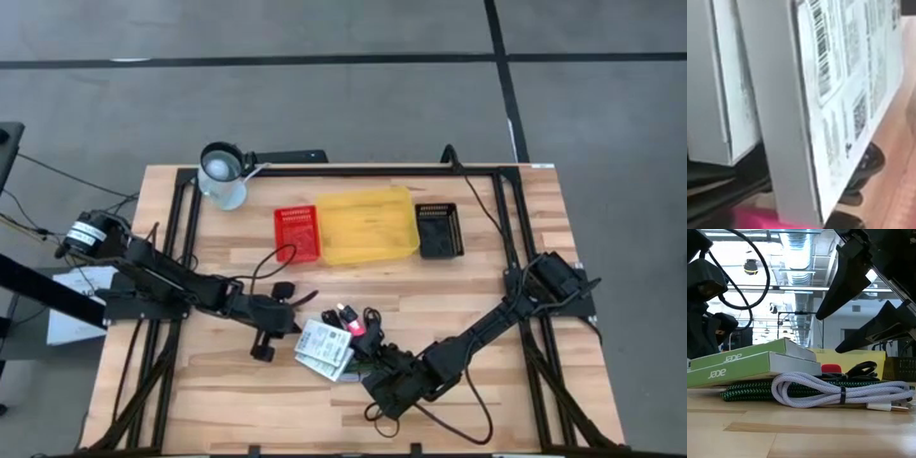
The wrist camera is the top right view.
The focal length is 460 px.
Question: what is distance between the spot at x=711, y=8 and the spot at x=871, y=45
(in meters) Use a full sentence.
Answer: Between the spot at x=711, y=8 and the spot at x=871, y=45, the distance is 0.079 meters.

Question: In this picture, how far from the camera is the spot at x=785, y=55 (meters)? Use a full sentence.
Answer: The camera sees the spot at x=785, y=55 at a depth of 0.122 meters.

Question: Distance of the spot at x=790, y=161 from the lens (meters)? Use a full sentence.
Answer: The distance from the camera to the spot at x=790, y=161 is 0.138 meters.

Question: How far does the spot at x=871, y=45 lie from the point of view of this shot (meters)? Use a full sentence.
Answer: Looking through the camera, the spot at x=871, y=45 is about 0.176 meters away.

Question: Say the depth of the spot at x=711, y=8. (in meters) Use a full sentence.
Answer: The spot at x=711, y=8 lies at roughly 0.113 meters from the camera.

Question: Estimate depth: the spot at x=806, y=171. (in meters) Tell me briefly.
Answer: The depth of the spot at x=806, y=171 is 0.137 meters.

Question: What's the depth to the spot at x=704, y=4 (meters)? Use a full sentence.
Answer: In camera coordinates, the spot at x=704, y=4 has a depth of 0.111 meters.

Question: Camera-to-spot at x=728, y=78 range (meters)? Use a full sentence.
Answer: From the viewpoint of this photo, the spot at x=728, y=78 is 0.121 meters away.

